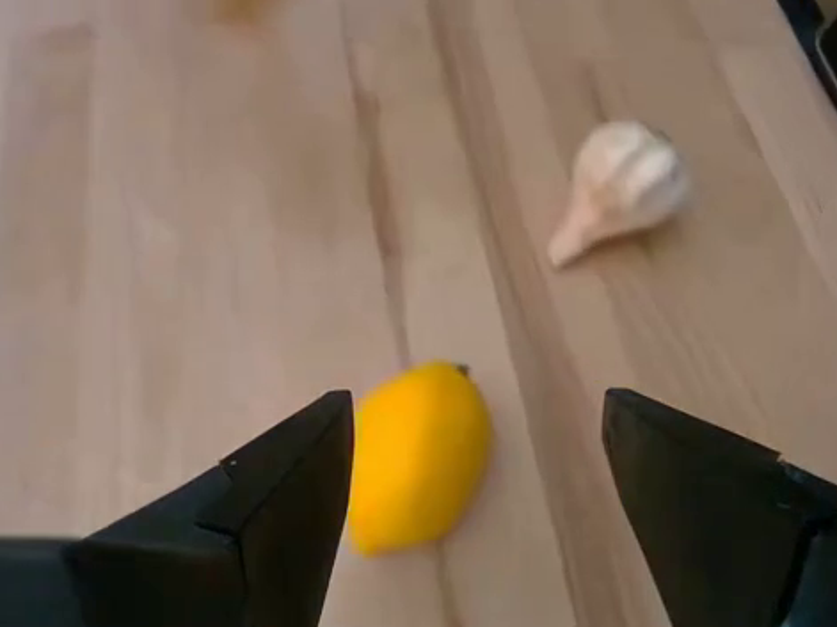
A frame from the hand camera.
To place the white garlic at the yellow lemon, the robot would have to move it horizontally to the left in the image.
Looking at the image, the white garlic is positioned relative to the yellow lemon in this vertical direction: up.
